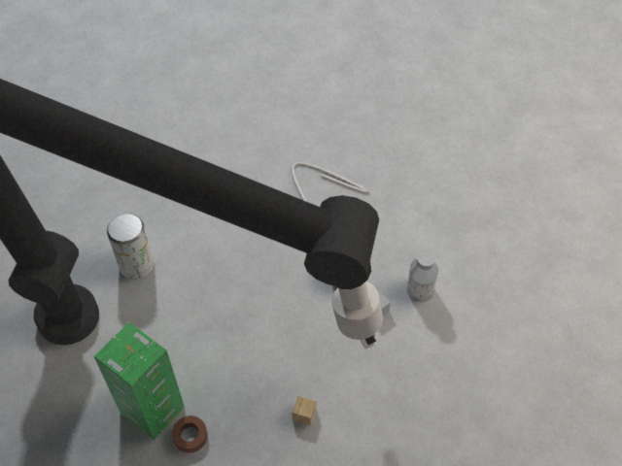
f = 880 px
[INFO] the box at (140, 380) depth (from camera): 128cm.
[INFO] estimated depth of the spot at (83, 281): 161cm.
[INFO] the spot at (155, 416) / the bottle at (422, 278) distance: 51cm.
[INFO] the bottle at (422, 278) range from camera: 152cm.
[INFO] the cube at (304, 411) depth estimate: 143cm.
[INFO] the spot at (298, 276) z-depth: 162cm.
[INFO] distance from camera to the spot at (75, 315): 152cm.
